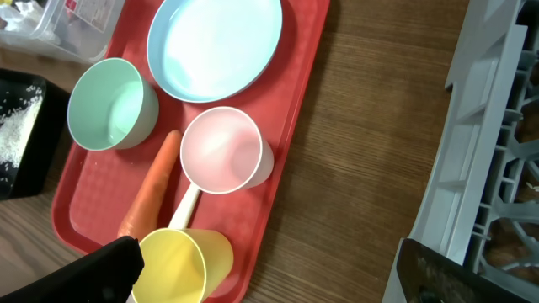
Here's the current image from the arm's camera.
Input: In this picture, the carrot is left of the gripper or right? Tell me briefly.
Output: Easy: left.
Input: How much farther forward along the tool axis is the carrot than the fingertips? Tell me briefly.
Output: About 172 millimeters along the axis.
